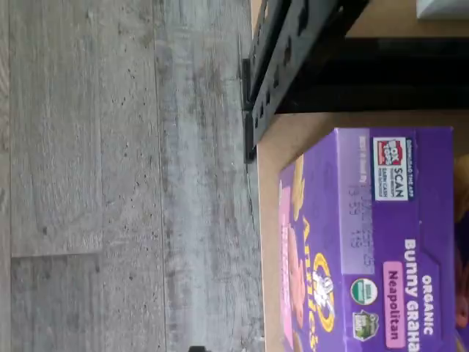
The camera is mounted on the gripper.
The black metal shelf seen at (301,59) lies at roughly 18.2 cm from the camera.
